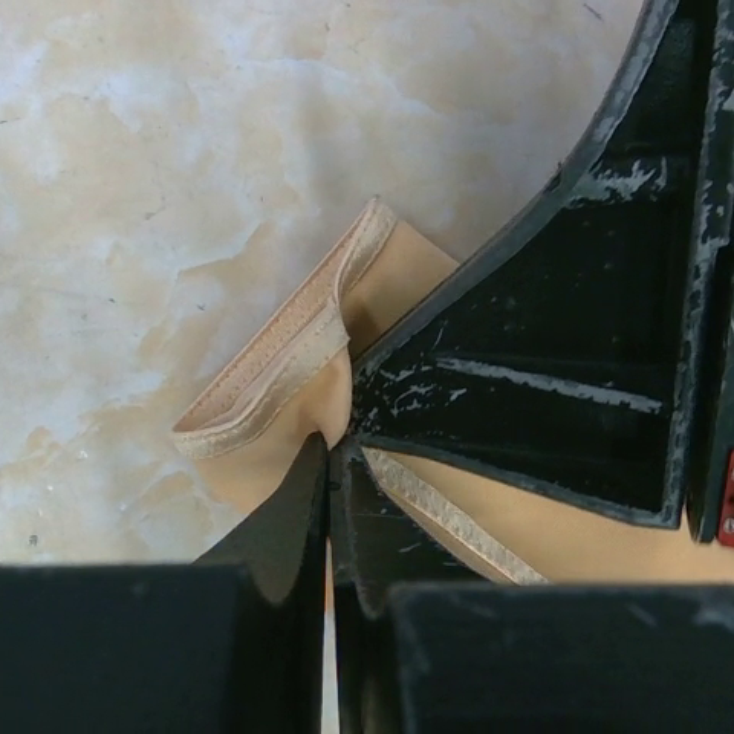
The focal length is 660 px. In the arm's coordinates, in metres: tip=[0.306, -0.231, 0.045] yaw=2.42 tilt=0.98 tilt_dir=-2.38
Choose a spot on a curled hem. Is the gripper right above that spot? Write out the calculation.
Curled hem: at (277, 383)
Spot straight below the gripper: (317, 450)
Offset right in the picture ≈ -0.012 m
Offset up in the picture ≈ 0.016 m
Picture right, in the arm's axes = (cos(yaw), sin(yaw)) = (cos(2.42), sin(2.42)) = (-0.751, 0.661)
Picture up, in the arm's axes = (-sin(yaw), cos(yaw)) = (-0.661, -0.751)
Move = offset right × picture right + offset up × picture up = -0.012 × (-0.751, 0.661) + 0.016 × (-0.661, -0.751) = (-0.002, -0.020) m
Goal = tip + move = (0.306, -0.231) + (-0.002, -0.020) = (0.304, -0.251) m
Length of the move = √((-0.002)² + (-0.020)²) = 0.02010 m
Lined up (within 0.02 m)? 0.02010 ≥ 0.02, so no
